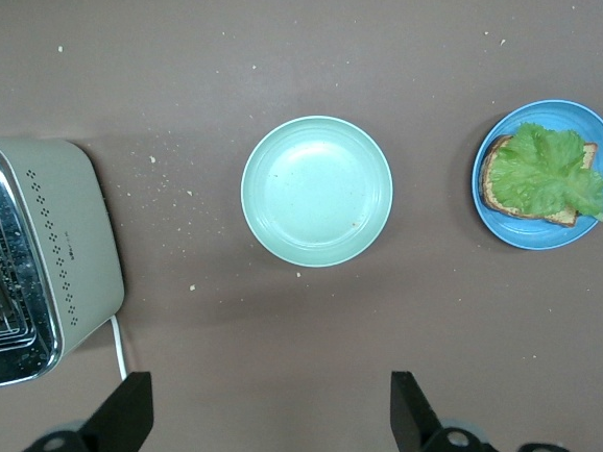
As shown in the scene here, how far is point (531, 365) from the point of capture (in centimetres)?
60.2

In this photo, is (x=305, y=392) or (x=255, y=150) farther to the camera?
(x=305, y=392)

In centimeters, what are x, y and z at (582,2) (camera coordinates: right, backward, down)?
(36.1, -51.9, -28.7)

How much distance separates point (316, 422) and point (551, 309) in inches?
15.18

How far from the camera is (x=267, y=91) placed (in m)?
0.526

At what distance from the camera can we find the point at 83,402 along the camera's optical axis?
59.6 centimetres

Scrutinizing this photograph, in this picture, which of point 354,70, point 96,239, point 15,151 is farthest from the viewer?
point 354,70

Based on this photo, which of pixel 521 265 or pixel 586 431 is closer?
pixel 521 265

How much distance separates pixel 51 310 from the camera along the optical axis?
15.31 inches

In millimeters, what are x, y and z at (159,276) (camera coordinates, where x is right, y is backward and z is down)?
(-200, -565, 71)

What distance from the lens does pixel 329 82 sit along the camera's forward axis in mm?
527

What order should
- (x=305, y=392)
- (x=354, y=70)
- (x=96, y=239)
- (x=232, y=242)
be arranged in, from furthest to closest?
1. (x=305, y=392)
2. (x=232, y=242)
3. (x=354, y=70)
4. (x=96, y=239)

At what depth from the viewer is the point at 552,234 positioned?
555 mm

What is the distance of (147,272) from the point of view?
22.20 inches

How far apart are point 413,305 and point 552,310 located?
0.206 metres

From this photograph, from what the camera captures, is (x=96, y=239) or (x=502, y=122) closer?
(x=96, y=239)

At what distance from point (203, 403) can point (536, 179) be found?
0.562 meters

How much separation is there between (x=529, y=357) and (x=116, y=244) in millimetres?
622

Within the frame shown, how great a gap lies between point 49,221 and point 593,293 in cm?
71.0

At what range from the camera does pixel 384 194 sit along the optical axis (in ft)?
1.754

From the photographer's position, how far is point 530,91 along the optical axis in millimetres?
536

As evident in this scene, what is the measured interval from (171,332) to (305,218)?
255 millimetres

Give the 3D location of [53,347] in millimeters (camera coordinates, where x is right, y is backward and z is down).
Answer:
(-245, -393, 120)
